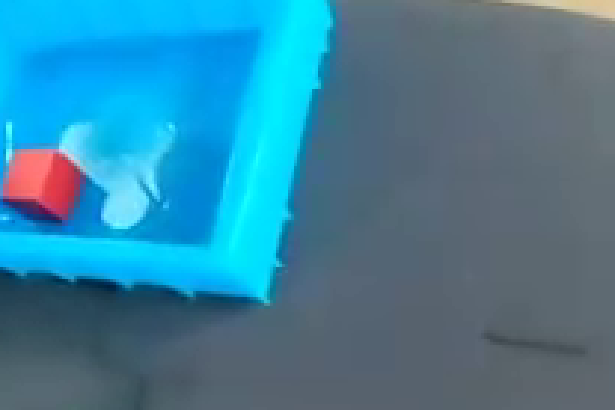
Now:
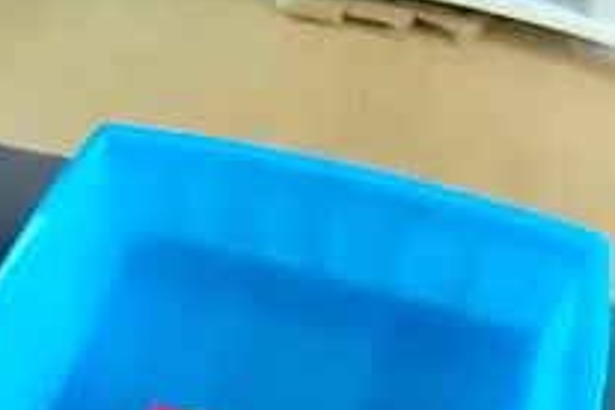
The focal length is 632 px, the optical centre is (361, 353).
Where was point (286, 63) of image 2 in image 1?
out of view
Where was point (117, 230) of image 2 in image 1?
[4, 49]
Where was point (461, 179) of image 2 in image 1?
out of view
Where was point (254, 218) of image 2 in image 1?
[86, 5]
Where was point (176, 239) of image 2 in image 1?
[48, 41]
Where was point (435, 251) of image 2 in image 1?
out of view
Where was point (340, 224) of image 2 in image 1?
out of view
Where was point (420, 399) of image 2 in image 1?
[227, 99]
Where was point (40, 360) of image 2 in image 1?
out of view
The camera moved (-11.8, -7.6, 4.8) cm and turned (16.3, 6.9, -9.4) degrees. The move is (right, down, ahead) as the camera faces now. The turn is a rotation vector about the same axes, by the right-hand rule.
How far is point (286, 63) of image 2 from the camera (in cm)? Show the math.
Same point in image 1: out of view, so can't triangulate
Estimated depth ≈ 146.2 cm
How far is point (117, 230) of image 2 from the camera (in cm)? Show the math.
Same point in image 1: (4, 49)
Lens distortion: too large to triangulate
Estimated depth ≈ 28.5 cm
